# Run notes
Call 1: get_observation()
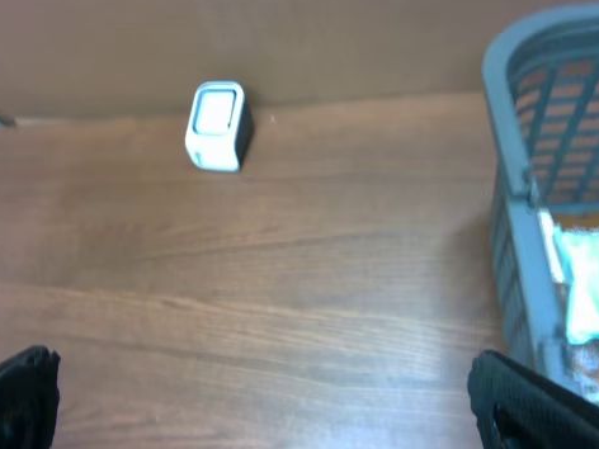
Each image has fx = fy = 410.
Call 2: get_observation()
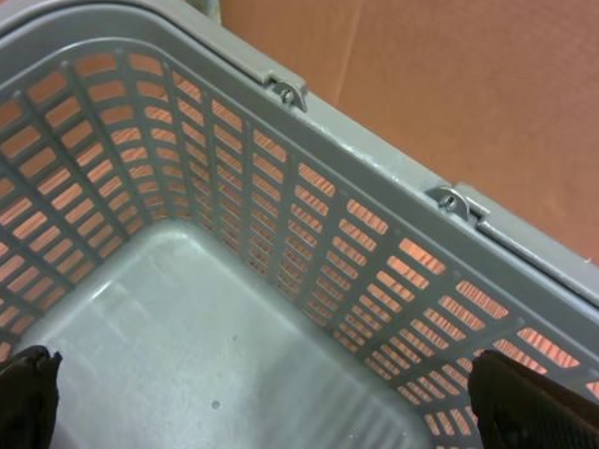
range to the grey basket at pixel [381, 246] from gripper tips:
162 millimetres
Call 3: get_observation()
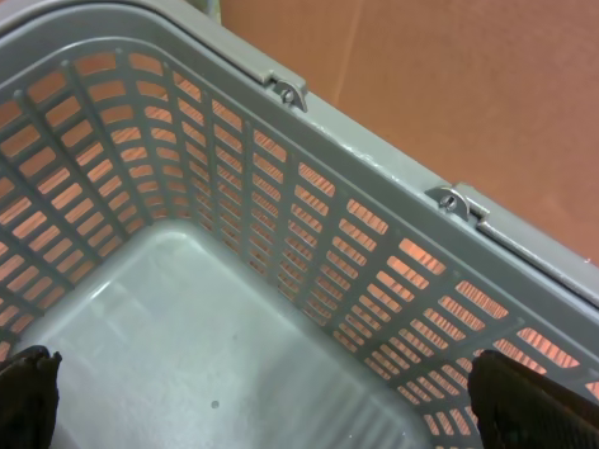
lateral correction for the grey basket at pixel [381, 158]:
Right: 54 millimetres
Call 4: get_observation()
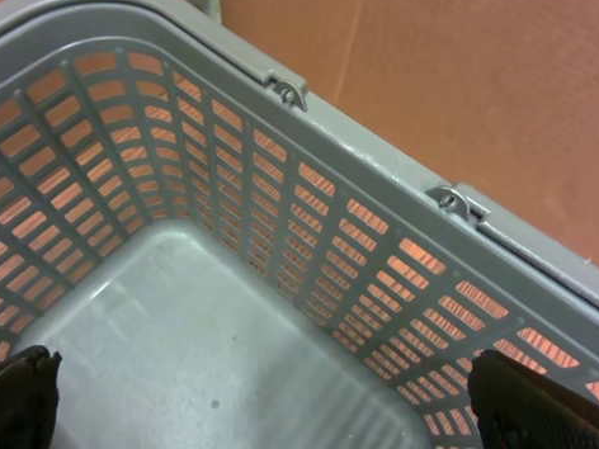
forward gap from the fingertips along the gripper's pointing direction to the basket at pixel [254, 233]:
269 millimetres
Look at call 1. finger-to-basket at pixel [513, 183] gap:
248 millimetres
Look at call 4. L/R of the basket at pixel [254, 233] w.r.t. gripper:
Left
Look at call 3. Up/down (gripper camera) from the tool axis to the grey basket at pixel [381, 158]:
Up
